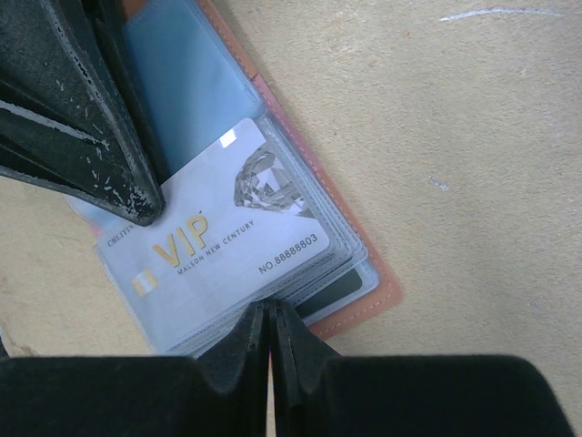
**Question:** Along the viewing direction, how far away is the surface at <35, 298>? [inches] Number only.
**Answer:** 7.8

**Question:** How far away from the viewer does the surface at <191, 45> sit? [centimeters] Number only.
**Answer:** 14.8

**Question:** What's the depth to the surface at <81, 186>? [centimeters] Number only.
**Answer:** 13.5

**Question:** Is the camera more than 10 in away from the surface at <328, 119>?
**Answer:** No

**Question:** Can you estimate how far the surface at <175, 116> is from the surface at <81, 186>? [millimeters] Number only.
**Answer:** 43

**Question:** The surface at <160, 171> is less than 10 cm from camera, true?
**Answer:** No

